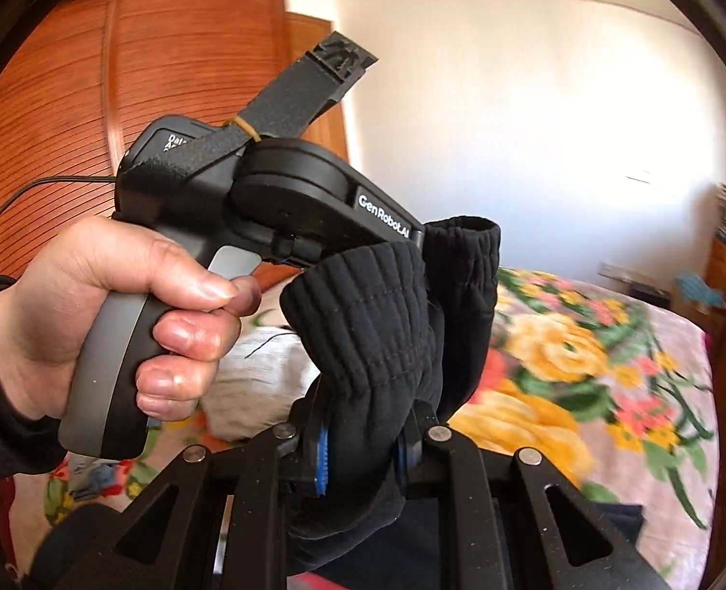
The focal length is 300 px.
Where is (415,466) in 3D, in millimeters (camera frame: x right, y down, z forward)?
(14, 44, 67)

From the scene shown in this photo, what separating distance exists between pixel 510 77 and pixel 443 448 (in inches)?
71.12

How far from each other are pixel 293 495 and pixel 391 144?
200.2 cm

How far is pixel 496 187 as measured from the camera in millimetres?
1523

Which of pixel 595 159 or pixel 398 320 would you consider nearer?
pixel 398 320

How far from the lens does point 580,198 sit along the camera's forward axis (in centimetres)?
123.8

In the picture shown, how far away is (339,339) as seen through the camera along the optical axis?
7.8 cm

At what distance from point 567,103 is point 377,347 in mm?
1757

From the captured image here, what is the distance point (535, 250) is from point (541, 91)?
0.933 meters

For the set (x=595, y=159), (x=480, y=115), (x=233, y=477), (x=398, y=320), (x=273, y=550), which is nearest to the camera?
(x=273, y=550)

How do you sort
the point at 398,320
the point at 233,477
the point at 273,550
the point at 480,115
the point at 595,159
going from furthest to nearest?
1. the point at 480,115
2. the point at 595,159
3. the point at 398,320
4. the point at 233,477
5. the point at 273,550

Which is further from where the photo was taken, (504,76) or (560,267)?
(560,267)

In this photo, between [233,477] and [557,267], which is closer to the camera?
[233,477]

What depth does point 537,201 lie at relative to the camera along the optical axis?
141.0 centimetres

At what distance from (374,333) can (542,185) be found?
67.71 inches

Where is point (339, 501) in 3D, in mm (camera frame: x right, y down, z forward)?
(-8, 69, 83)

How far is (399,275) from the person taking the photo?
0.086 m

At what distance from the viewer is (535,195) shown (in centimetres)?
140.3

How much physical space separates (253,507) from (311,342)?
0.151 ft

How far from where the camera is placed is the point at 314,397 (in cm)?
8.8

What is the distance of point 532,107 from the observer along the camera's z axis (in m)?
1.169

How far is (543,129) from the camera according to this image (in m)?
1.195

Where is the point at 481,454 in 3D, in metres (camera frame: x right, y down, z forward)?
(0.032, 0.042, 0.066)
